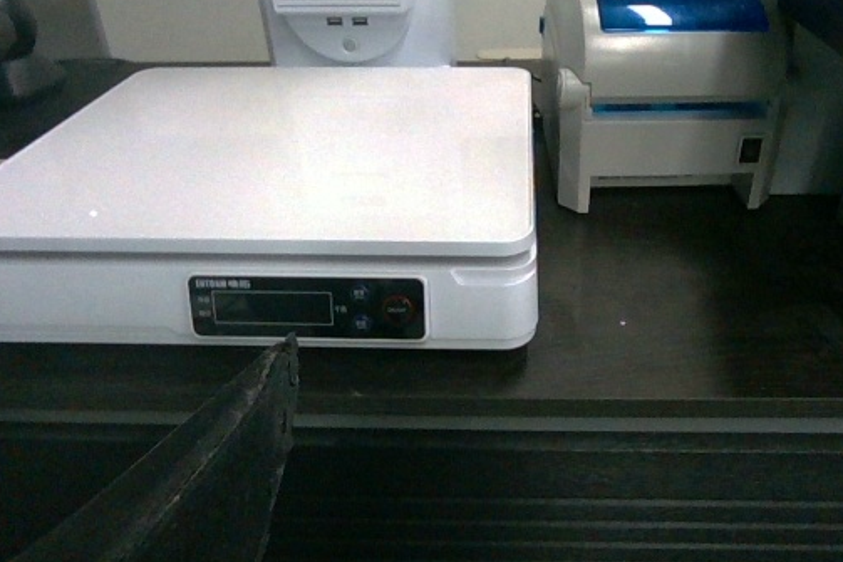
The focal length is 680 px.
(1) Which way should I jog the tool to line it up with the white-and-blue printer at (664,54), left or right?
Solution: Right
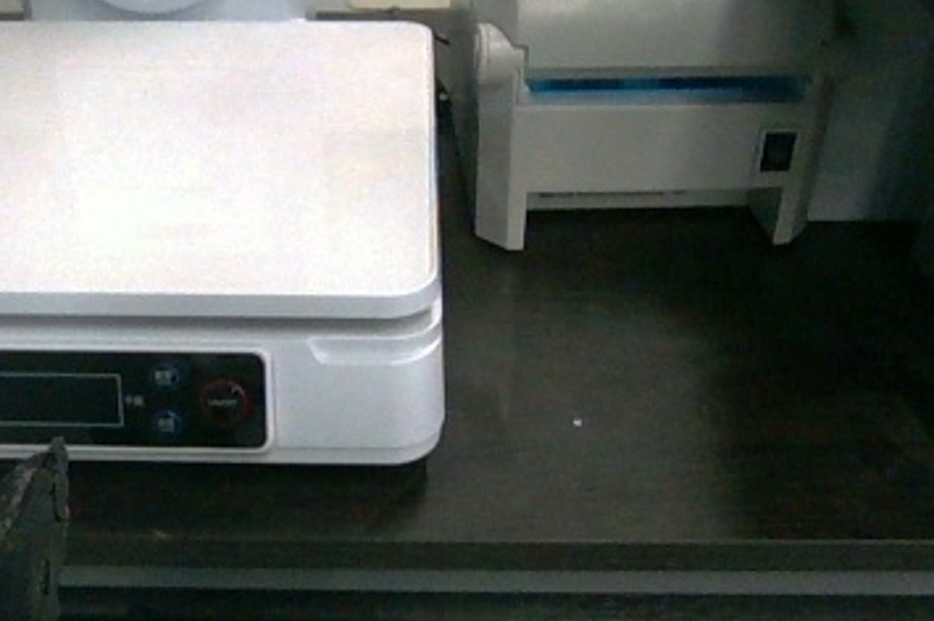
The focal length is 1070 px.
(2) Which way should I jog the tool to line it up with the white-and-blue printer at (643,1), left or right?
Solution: Right
